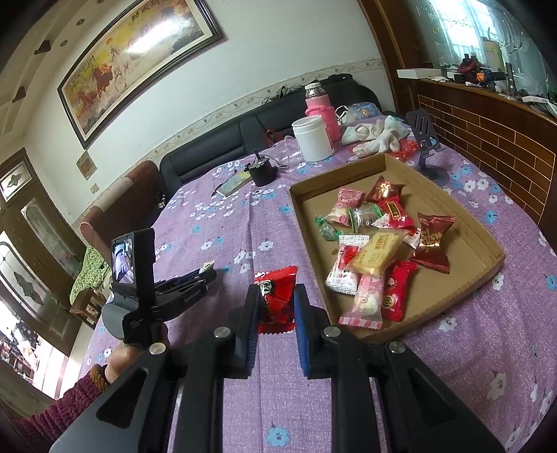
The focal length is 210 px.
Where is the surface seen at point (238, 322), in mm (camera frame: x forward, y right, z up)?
(88, -17, -39)

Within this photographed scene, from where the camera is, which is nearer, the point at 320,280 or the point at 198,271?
the point at 320,280

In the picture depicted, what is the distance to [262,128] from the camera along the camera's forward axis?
1.408 metres

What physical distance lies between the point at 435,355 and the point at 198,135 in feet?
6.597

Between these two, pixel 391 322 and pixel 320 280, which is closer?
pixel 391 322

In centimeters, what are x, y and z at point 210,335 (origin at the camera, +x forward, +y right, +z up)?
(7.6, -2.6, -4.0)

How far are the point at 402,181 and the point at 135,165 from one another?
2301mm

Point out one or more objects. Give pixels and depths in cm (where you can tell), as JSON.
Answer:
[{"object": "phone stand", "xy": [426, 146], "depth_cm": 27.5}, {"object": "cardboard tray", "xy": [463, 279]}, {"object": "red snack packet", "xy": [276, 296], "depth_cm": 11.4}, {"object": "pink bottle", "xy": [322, 111], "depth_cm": 51.4}]

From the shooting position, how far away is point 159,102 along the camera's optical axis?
1432 mm

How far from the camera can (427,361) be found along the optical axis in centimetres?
13.1

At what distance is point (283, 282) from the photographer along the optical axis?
11.6cm

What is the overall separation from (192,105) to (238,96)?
0.412 meters

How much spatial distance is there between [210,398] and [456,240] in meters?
0.298

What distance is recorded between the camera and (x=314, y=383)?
0.541ft

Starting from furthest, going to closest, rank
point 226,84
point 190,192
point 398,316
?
point 226,84
point 190,192
point 398,316

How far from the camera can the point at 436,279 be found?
186mm

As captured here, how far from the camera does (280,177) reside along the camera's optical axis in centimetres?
52.5

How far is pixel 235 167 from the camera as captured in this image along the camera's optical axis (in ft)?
2.365
